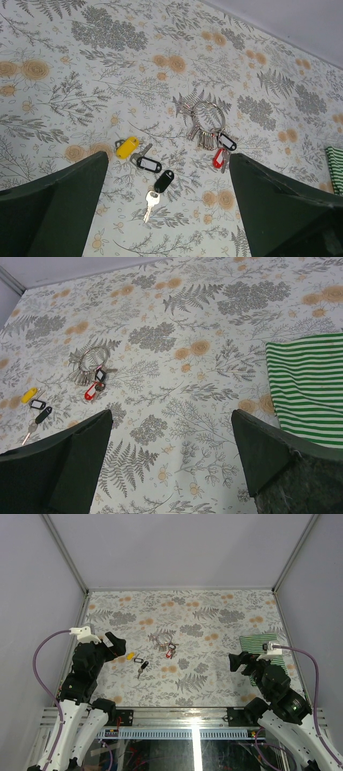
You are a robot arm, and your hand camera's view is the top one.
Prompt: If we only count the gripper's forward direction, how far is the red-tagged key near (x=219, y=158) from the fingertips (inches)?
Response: It's 6.2 inches.

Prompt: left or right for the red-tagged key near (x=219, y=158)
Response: That's right.

